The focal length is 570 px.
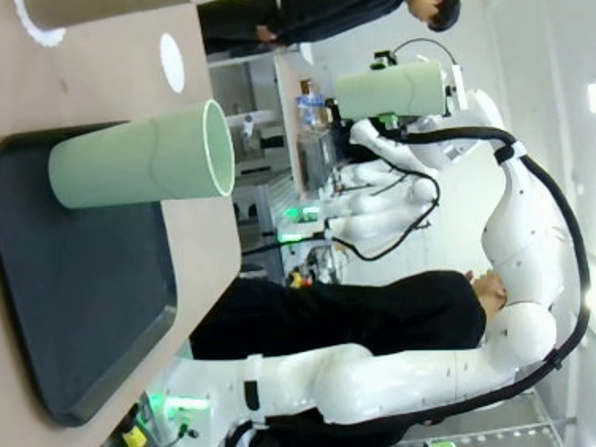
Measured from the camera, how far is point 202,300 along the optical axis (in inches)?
34.94

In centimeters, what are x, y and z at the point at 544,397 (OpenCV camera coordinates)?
(211.3, 141.6, 444.2)

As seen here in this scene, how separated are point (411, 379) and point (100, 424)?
57.0 centimetres

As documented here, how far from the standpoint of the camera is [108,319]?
57.8cm

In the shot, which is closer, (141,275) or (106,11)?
(106,11)

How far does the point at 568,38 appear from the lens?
3.46 metres

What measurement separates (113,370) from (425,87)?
1.984 ft

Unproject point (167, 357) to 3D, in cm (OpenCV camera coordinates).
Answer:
(-16.8, 17.3, 72.2)

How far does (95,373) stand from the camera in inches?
21.04

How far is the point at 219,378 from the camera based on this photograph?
1.00 metres

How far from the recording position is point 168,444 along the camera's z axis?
0.93m

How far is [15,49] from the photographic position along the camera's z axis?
465 millimetres

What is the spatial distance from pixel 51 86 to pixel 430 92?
1.841 feet

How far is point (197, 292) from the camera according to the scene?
2.854 feet

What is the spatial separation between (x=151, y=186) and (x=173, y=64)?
0.49 m

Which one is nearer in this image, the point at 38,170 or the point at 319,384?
the point at 38,170

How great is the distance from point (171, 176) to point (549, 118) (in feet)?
13.60

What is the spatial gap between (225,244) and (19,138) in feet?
2.11

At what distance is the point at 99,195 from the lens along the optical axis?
0.50 m

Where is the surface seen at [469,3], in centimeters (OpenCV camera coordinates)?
(159.8, -200.1, 488.9)

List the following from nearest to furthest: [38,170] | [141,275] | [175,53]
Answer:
[38,170] < [141,275] < [175,53]

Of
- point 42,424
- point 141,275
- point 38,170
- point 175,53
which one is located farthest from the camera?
point 175,53

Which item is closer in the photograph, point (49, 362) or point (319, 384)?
point (49, 362)
